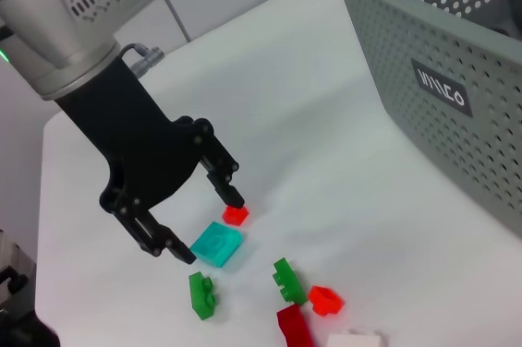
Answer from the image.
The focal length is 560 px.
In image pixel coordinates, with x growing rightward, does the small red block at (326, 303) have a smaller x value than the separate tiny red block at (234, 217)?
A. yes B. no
B
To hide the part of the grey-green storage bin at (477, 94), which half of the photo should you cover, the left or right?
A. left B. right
B
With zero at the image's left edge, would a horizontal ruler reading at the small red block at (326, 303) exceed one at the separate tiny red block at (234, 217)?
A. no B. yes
B
